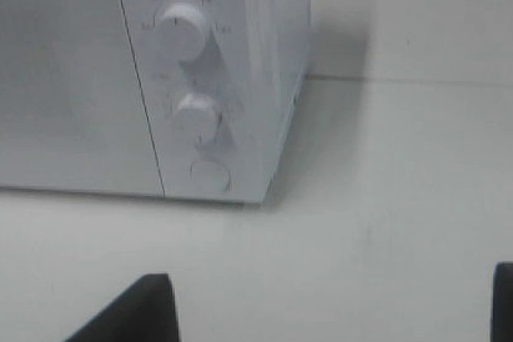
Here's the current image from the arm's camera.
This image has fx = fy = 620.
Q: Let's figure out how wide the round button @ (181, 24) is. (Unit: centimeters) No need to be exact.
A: 4 cm.
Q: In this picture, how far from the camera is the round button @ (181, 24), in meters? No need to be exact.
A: 0.44 m.
